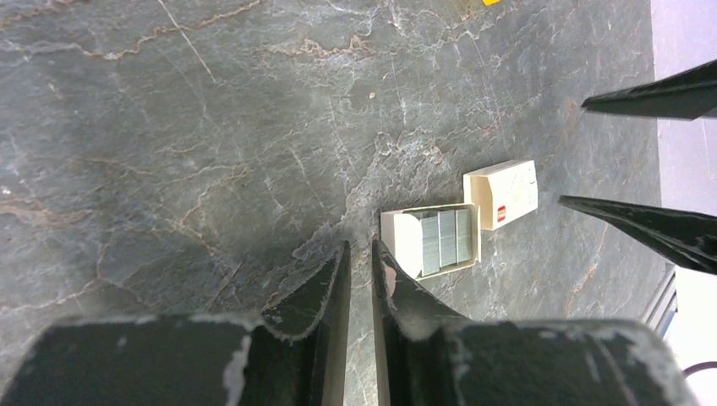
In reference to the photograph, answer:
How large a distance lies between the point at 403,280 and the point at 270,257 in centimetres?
5.5

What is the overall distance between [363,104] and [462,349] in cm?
13.8

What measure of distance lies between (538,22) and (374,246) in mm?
221

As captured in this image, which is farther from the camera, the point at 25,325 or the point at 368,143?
the point at 368,143

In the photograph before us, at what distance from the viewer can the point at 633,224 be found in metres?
0.19

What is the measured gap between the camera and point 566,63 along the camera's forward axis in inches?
11.26

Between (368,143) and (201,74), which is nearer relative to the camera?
(201,74)

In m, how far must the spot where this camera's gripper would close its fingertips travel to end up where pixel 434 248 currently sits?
0.04

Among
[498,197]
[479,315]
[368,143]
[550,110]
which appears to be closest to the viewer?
[368,143]

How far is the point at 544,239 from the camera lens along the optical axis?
26.9 centimetres

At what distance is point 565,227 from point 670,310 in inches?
15.05

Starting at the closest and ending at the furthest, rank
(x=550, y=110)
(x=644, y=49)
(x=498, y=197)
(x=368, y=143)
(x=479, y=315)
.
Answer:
(x=368, y=143) → (x=498, y=197) → (x=479, y=315) → (x=550, y=110) → (x=644, y=49)

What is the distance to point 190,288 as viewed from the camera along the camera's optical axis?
116 millimetres

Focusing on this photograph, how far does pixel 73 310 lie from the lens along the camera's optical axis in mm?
98

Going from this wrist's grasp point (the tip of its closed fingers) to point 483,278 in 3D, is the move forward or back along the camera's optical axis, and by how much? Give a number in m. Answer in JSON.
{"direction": "forward", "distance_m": 0.069}

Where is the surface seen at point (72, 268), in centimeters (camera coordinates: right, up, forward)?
(-7.9, -1.7, 9.7)

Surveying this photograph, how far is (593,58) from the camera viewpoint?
0.32 meters

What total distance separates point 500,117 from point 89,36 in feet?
0.68

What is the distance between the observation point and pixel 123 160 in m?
0.10

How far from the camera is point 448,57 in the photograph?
194 mm

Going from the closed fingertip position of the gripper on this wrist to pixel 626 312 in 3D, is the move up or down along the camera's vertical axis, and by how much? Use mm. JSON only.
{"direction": "down", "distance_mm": 99}

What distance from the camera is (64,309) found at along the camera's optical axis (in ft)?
0.32

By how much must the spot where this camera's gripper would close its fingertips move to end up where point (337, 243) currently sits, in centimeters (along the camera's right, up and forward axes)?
(-0.9, 0.2, 0.2)

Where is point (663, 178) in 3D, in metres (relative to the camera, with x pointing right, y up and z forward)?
(0.400, 0.034, 0.485)

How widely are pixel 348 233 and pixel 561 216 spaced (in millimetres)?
206

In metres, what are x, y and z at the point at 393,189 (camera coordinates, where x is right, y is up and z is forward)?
(0.014, 0.007, 0.171)

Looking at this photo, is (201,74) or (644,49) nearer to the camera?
(201,74)
